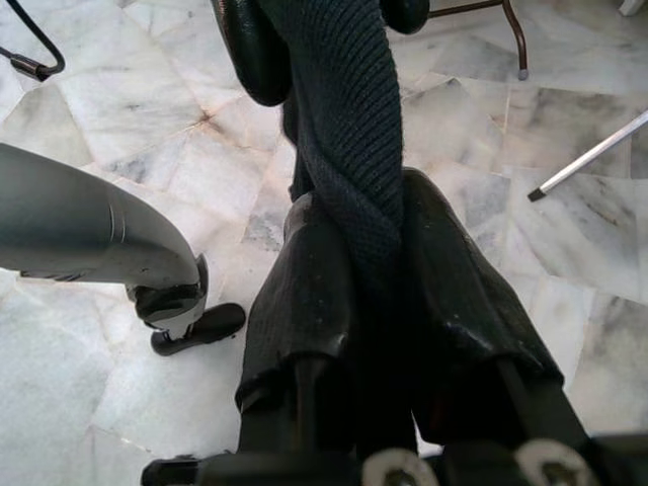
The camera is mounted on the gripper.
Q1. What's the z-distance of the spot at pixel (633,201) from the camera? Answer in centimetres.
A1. 102.8 centimetres

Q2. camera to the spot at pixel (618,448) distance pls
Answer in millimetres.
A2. 64 millimetres

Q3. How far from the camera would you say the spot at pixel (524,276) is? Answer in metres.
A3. 0.925 metres

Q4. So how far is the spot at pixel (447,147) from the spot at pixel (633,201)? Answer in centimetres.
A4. 48.5 centimetres

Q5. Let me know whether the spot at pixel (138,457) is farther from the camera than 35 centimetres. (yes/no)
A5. yes

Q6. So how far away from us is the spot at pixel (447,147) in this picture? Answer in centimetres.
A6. 108.1 centimetres

